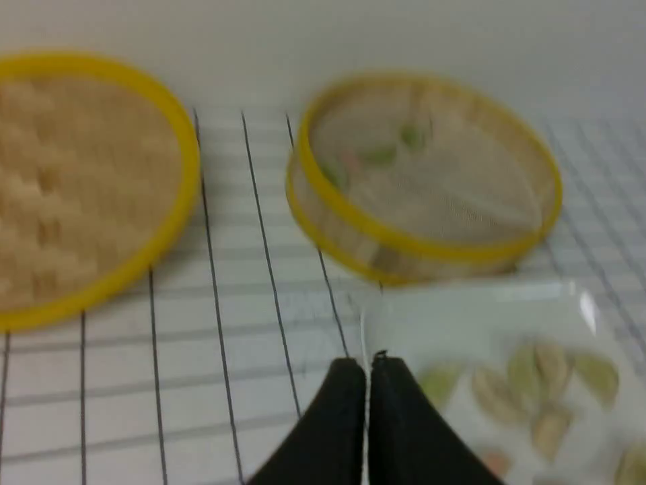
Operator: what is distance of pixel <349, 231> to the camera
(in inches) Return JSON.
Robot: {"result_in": 19.6}
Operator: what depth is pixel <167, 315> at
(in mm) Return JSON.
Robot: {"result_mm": 467}
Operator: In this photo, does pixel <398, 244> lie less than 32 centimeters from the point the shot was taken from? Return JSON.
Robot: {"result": false}
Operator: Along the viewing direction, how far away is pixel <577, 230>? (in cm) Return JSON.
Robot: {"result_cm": 64.3}
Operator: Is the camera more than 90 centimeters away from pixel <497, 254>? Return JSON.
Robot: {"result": false}
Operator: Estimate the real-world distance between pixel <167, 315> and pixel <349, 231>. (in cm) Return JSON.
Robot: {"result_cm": 15.7}
